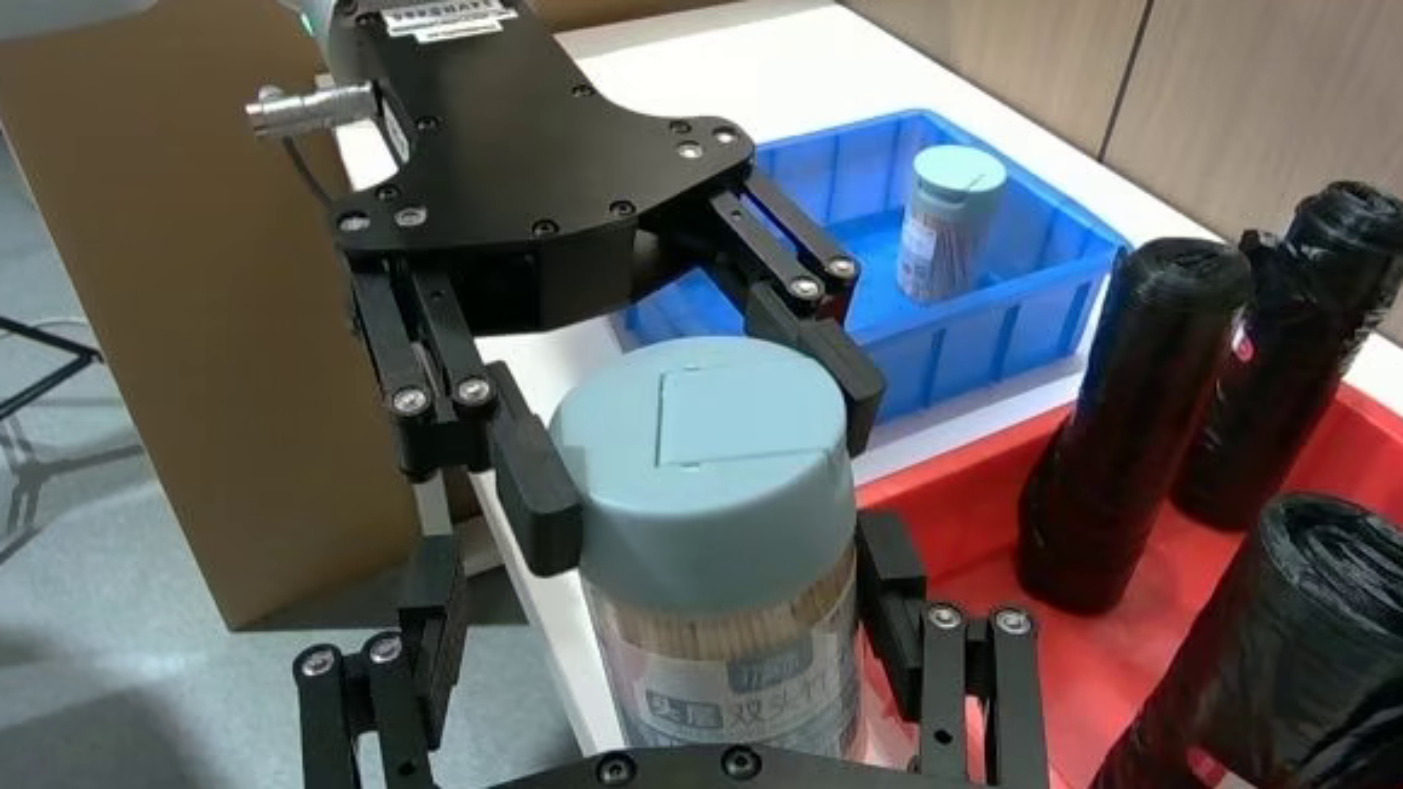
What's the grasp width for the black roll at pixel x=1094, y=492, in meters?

0.040m.

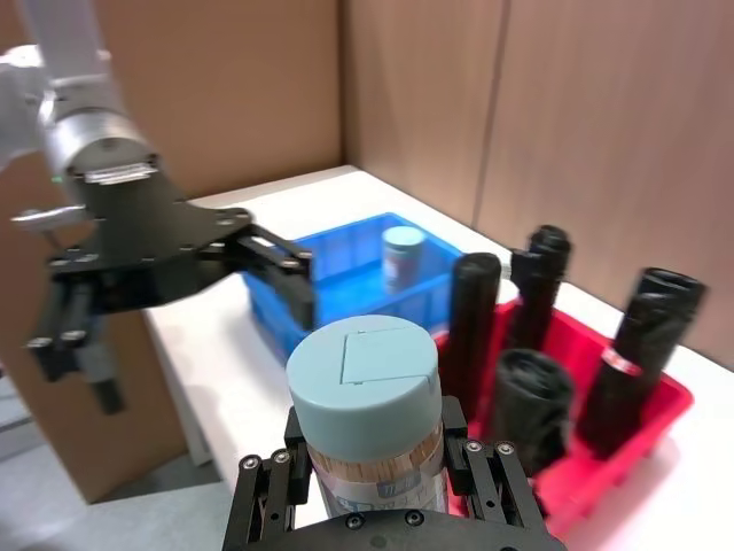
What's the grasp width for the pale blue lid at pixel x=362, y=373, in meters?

0.041m.

